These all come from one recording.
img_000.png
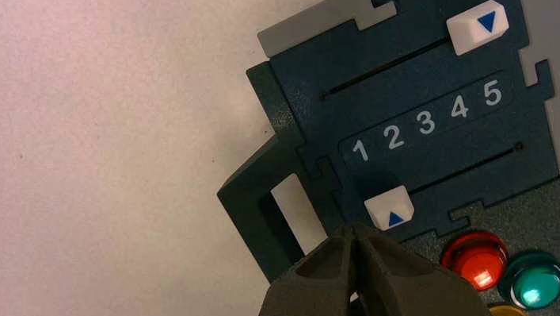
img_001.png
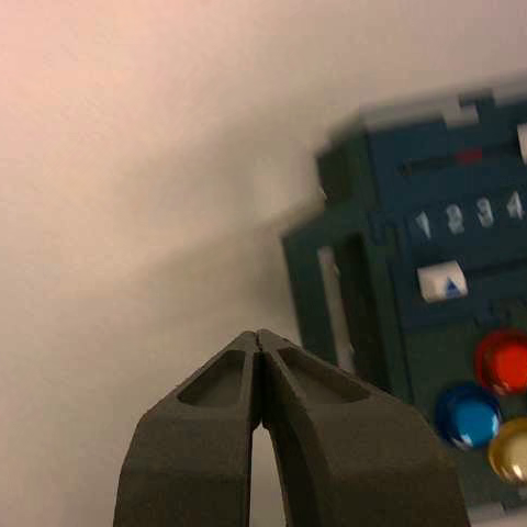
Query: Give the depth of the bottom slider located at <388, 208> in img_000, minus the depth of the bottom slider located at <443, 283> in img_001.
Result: -0.090 m
